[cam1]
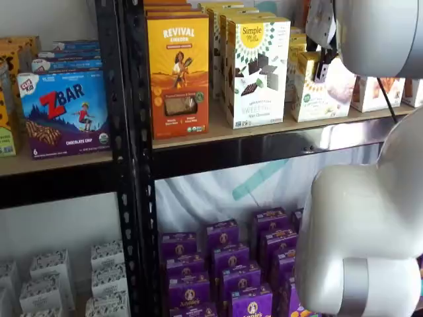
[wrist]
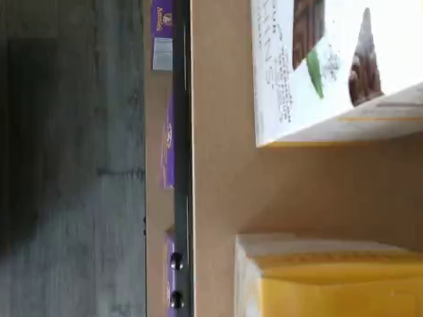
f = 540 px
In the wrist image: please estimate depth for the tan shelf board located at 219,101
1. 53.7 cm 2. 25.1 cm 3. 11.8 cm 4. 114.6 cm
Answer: 2. 25.1 cm
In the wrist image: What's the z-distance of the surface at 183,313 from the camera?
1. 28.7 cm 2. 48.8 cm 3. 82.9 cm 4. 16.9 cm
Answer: 1. 28.7 cm
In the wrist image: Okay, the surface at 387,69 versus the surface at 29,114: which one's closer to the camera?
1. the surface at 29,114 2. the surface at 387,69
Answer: 2. the surface at 387,69
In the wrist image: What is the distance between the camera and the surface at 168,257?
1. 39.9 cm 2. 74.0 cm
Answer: 2. 74.0 cm
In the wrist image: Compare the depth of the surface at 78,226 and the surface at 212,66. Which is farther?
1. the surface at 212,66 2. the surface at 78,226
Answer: 2. the surface at 78,226
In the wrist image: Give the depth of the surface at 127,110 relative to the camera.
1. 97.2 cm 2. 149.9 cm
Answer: 1. 97.2 cm
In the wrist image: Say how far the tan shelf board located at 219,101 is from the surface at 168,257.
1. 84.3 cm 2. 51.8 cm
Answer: 2. 51.8 cm
